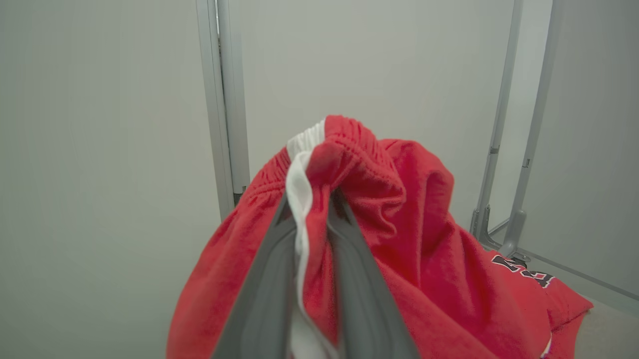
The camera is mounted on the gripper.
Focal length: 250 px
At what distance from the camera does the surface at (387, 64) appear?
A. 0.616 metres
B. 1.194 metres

A. 0.616 metres

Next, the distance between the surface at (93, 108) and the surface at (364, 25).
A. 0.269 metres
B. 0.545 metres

B. 0.545 metres

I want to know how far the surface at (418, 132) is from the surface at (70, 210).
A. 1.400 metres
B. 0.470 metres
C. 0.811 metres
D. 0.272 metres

C. 0.811 metres

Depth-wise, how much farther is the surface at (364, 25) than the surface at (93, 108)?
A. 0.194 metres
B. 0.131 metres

A. 0.194 metres

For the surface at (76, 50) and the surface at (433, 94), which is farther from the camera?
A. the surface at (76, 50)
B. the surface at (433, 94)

B. the surface at (433, 94)

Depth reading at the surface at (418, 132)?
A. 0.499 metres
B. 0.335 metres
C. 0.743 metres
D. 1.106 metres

C. 0.743 metres

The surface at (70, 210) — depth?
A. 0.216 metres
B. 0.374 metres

B. 0.374 metres

